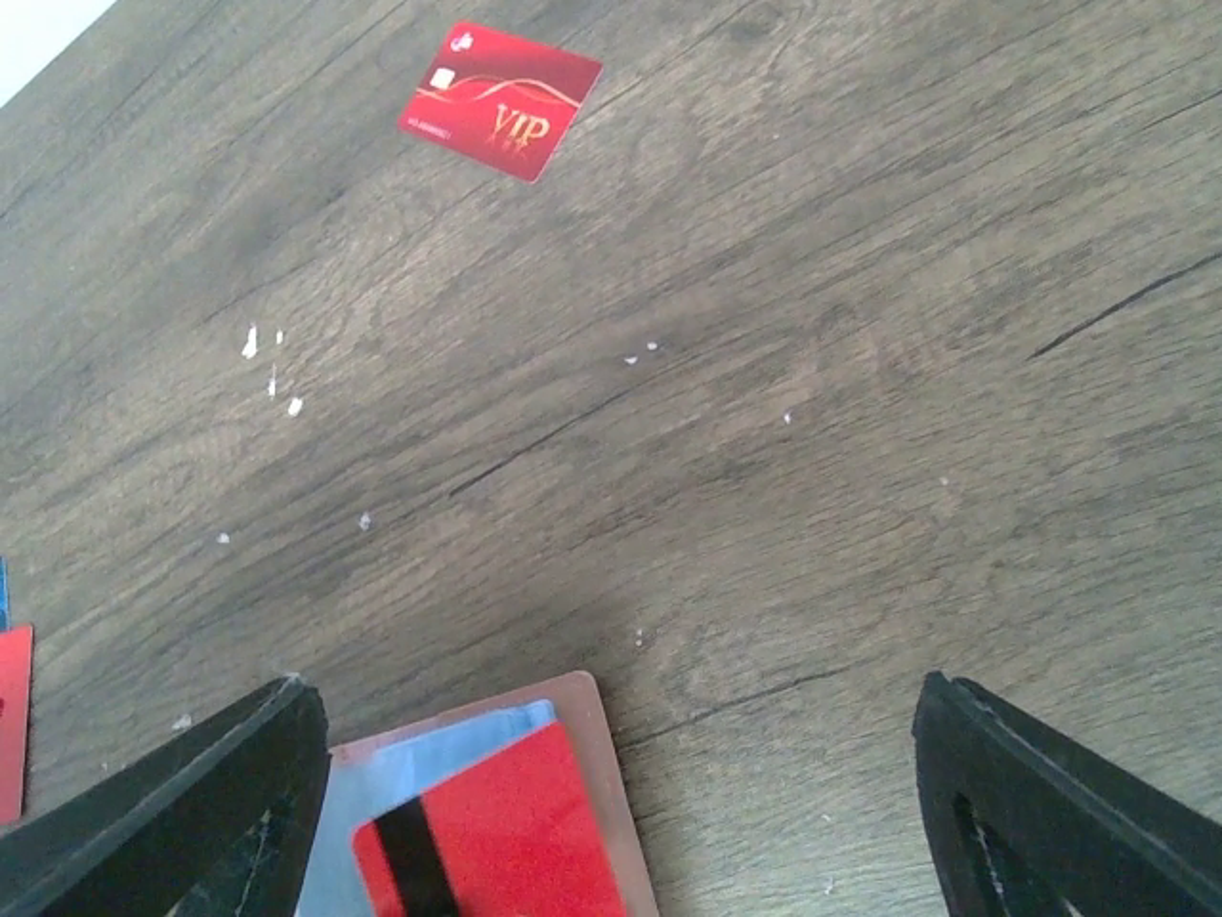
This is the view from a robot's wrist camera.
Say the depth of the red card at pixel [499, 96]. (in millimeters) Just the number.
304

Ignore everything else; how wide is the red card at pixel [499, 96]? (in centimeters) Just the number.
5.4

